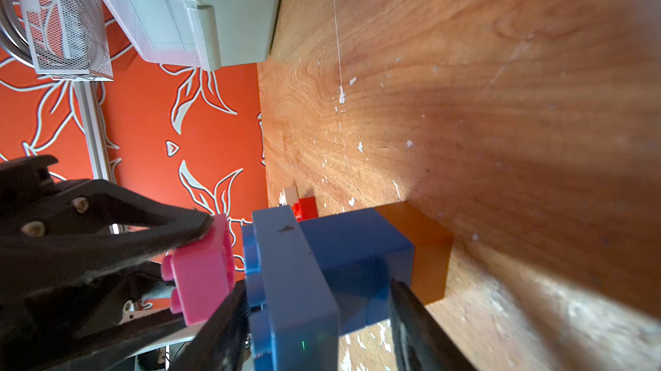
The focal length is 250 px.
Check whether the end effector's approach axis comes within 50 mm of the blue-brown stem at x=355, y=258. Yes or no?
Yes
